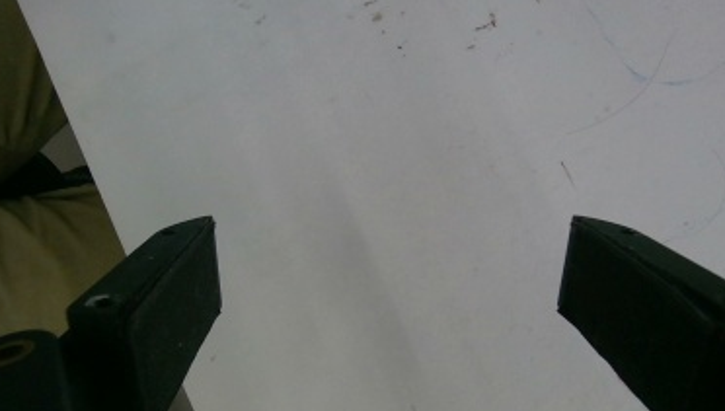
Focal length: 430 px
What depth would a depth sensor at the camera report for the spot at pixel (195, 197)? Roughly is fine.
The spot at pixel (195, 197) sits about 9 in away.
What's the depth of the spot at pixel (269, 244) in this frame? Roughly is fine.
About 9 in.
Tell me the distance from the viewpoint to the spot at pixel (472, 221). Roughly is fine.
Maybe 9 in.
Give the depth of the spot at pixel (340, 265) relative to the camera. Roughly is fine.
Depth: 9 in.
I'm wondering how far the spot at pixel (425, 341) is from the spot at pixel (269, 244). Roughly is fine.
They're about 4 in apart.
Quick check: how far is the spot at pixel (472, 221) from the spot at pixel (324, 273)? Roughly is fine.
approx 3 in
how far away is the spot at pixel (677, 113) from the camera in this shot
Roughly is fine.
Maybe 10 in.
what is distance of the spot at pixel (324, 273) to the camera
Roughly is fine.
Its depth is about 9 in.
